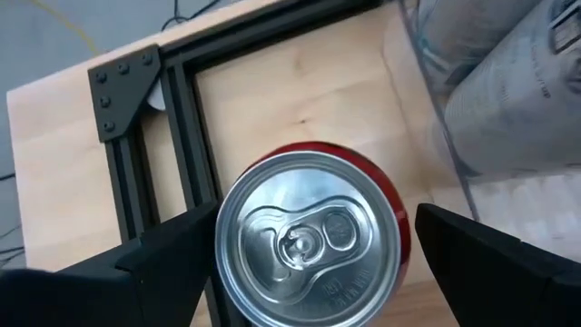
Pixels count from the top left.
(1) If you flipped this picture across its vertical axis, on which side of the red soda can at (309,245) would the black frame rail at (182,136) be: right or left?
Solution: Right.
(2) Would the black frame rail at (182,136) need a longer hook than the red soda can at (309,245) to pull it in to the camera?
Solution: Yes.
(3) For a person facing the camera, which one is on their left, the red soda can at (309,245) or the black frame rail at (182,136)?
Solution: The red soda can.
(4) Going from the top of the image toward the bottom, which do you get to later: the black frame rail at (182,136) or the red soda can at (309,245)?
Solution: The red soda can.
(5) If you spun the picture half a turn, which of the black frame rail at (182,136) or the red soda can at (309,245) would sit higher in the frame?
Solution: The red soda can.
